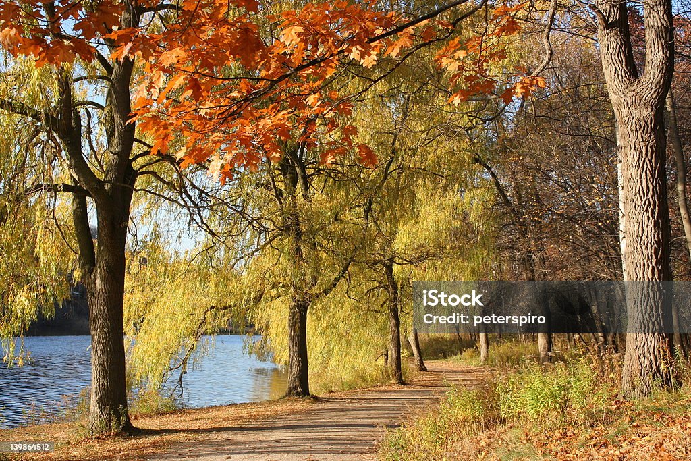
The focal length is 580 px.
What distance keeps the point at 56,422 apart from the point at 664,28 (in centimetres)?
1038

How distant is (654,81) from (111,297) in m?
7.24

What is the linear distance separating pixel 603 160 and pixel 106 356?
897 cm

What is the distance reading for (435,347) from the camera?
87.6ft

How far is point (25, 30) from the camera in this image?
647 centimetres

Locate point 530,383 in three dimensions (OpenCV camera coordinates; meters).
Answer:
(1.97, 1.64, 6.24)

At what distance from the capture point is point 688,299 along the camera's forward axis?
10.3 metres

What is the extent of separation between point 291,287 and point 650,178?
6.31m

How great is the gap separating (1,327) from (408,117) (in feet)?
24.5

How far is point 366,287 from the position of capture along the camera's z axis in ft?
46.0

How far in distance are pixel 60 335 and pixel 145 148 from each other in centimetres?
4063

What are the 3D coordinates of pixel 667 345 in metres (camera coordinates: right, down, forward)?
(3.18, 1.14, 5.77)

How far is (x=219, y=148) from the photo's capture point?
184 inches

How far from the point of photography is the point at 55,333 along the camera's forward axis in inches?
1779

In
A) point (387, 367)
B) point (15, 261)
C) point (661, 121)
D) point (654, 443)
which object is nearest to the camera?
point (654, 443)

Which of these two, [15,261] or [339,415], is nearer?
[15,261]

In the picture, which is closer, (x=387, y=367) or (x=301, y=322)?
(x=301, y=322)

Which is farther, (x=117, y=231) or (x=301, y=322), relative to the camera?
(x=301, y=322)

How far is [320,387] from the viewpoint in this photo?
1533 centimetres

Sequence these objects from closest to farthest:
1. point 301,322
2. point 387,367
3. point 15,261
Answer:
1. point 15,261
2. point 301,322
3. point 387,367

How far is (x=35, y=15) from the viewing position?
15.3 feet

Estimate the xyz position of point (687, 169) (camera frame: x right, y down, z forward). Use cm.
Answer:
(597, -107, 1018)

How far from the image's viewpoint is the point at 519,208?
14289 millimetres
